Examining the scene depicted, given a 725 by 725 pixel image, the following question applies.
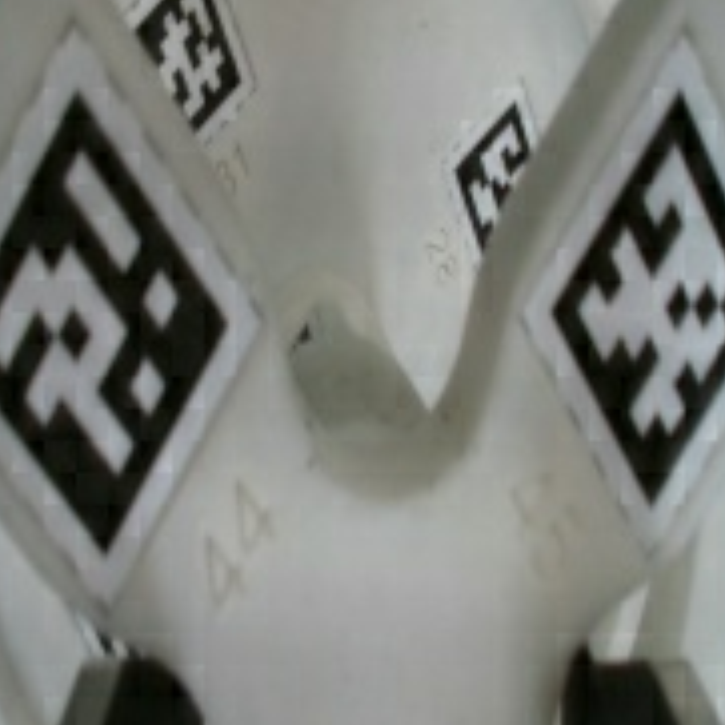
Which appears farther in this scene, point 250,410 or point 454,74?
point 454,74

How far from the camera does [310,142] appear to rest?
175 millimetres

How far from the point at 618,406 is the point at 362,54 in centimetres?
12.0

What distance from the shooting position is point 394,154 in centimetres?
18.0

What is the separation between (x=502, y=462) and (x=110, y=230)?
0.043m

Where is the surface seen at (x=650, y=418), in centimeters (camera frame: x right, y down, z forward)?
(3.1, 0.3, 6.9)

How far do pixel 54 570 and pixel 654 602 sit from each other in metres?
0.174

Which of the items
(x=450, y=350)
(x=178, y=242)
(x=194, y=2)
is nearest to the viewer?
(x=178, y=242)

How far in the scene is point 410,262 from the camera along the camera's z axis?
0.184 meters

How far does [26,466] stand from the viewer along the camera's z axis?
2.45 inches

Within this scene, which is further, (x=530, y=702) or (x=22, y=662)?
(x=22, y=662)

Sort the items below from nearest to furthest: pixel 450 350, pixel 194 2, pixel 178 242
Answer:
pixel 178 242 < pixel 194 2 < pixel 450 350

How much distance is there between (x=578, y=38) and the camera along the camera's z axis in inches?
7.18

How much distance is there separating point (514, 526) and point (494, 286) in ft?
0.050

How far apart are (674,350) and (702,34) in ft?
0.059

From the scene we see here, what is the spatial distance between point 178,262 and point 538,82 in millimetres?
145

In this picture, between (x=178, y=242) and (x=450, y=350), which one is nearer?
(x=178, y=242)

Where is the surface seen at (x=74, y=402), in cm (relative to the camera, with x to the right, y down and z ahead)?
(-2.9, 0.2, 6.2)

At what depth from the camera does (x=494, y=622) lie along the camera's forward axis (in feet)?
0.241

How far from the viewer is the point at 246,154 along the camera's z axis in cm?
17.3

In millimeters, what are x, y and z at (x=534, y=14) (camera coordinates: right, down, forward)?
(48, -55, 180)

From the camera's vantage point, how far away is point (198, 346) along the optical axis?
6.4 centimetres

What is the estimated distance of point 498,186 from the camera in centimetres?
18.6
